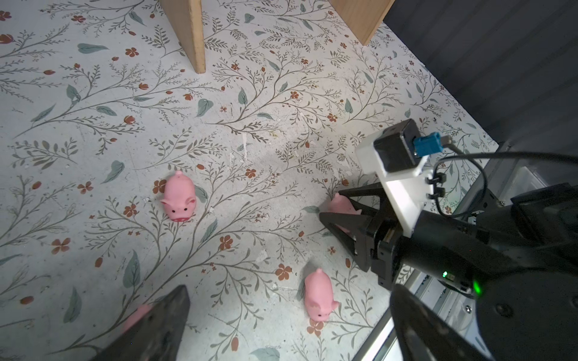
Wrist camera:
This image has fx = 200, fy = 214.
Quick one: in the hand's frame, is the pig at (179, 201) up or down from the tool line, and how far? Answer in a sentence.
It's 2.4 centimeters down in the gripper's frame.
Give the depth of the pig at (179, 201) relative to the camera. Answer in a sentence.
I'd say 20.9 centimeters.
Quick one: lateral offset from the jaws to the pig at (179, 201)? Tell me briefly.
About 11.1 centimeters left.
